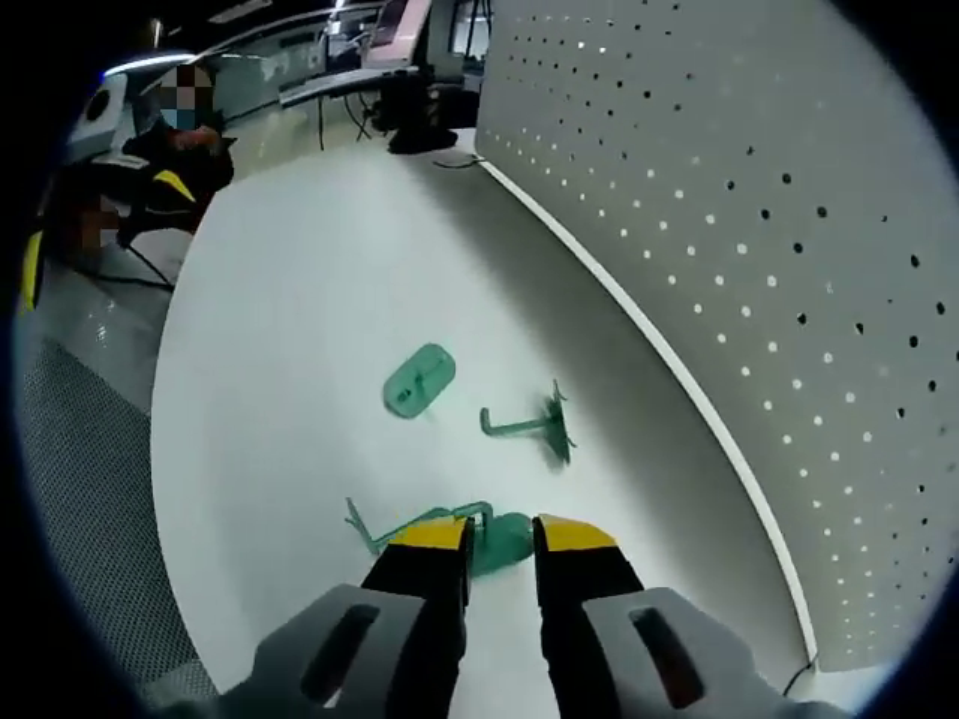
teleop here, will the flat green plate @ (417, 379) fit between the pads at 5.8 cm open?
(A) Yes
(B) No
A

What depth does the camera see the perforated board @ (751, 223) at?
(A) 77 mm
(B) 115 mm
B

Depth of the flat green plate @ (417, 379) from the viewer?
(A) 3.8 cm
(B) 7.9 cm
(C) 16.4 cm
C

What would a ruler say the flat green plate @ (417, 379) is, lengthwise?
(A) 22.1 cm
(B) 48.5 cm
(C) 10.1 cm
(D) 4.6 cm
D

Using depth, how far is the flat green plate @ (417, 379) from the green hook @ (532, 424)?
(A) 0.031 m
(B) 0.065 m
B

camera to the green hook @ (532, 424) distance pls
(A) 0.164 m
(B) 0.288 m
A

